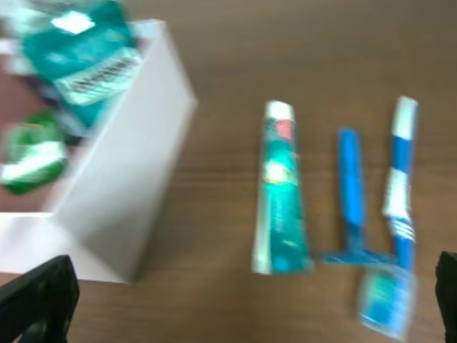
<question>Between the blue handle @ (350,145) and the image centre, which has the larger pixel x-coordinate, the centre or the object? Return JSON.</question>
<answer>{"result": "the object"}</answer>
<question>From the point of view of a person staring straight into this camera, is the blue handle toward their left or right? Return JSON.</question>
<answer>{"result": "left"}</answer>
<question>Reading the picture as a north-up map, is the blue handle further north than the teal Colgate toothpaste tube? Return JSON.</question>
<answer>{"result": "yes"}</answer>
<question>Ranked by vertical place in the image, with rank 1 nearest the top edge, which of the blue handle or the teal Colgate toothpaste tube has the higher-numbered rank? Return JSON.</question>
<answer>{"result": "the teal Colgate toothpaste tube"}</answer>
